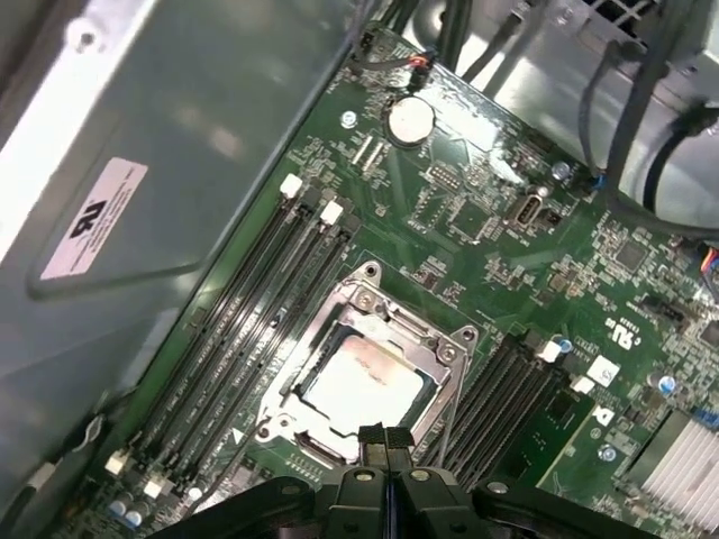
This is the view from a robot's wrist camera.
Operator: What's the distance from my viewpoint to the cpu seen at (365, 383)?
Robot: 20.8 centimetres
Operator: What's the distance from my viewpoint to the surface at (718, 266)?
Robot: 21.4 centimetres
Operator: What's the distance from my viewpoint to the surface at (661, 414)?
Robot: 22.1 centimetres
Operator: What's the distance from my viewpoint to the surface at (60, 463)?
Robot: 18.0 centimetres
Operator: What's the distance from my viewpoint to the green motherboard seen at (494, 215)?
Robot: 21.0 centimetres
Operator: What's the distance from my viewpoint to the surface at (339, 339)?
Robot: 20.8 centimetres
